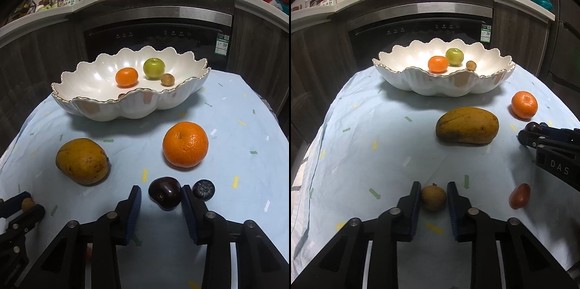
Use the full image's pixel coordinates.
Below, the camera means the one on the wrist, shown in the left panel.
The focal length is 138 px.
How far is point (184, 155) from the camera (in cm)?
12.2
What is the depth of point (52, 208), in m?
0.108
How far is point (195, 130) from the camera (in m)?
0.126
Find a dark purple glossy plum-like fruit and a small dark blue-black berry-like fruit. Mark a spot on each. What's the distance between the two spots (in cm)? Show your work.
Dark purple glossy plum-like fruit: at (165, 192), depth ≈ 10.6 cm
Small dark blue-black berry-like fruit: at (203, 190), depth ≈ 11.6 cm
Gap in the image plane ≈ 3.6 cm
Depth gap = 11.6 - 10.6 = 1.0 cm
Distance = sqrt(gap in the image plane^2 + depth gap^2) = sqrt(3.6^2 + 1.0^2) = 3.7 cm
